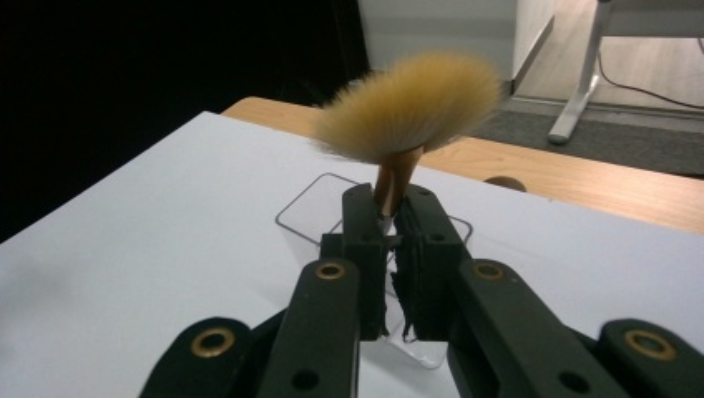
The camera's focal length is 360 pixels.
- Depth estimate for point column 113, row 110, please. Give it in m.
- 1.013 m
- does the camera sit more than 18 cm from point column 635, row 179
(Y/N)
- Y
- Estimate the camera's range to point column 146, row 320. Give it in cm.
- 34.9 cm
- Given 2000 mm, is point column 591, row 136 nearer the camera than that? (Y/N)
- Y
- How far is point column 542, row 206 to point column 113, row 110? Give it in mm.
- 1114 mm
